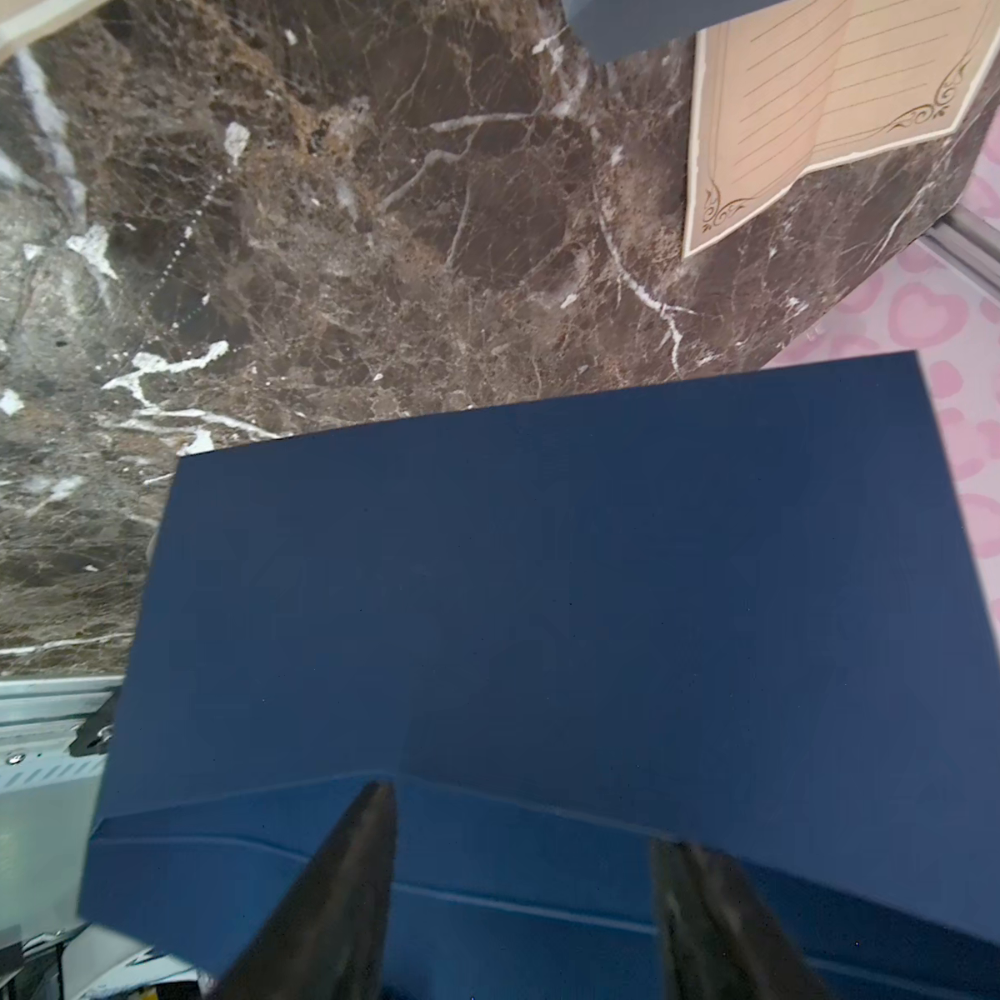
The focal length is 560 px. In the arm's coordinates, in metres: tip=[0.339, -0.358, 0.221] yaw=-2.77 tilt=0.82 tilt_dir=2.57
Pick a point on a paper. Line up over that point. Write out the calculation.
Paper: pixel (822, 81)
Spot straight below the gripper: (399, 580)
Error right in the picture ≈ 0.313 m
Error up in the picture ≈ -0.067 m, ignoring height (the point only appears above the landing spot because of the viewpoint)
Picture right, in the arm's axes = (cos(yaw), sin(yaw)) = (cos(-2.77), sin(-2.77)) = (-0.932, -0.363)
Picture up, in the arm's axes = (-sin(yaw), cos(yaw)) = (0.363, -0.932)
Move = error right * picture right + error up * picture up = 0.313 * (-0.932, -0.363) + (-0.067) * (0.363, -0.932) = (-0.316, -0.051) m
Goal = tip + move = (0.339, -0.358) + (-0.316, -0.051) = (0.023, -0.409) m
Distance to move = sqrt((-0.316)^2 + (-0.051)^2) = 0.320 m
Lined up to begin with (within 0.02 m)? 0.320 >= 0.02, so no
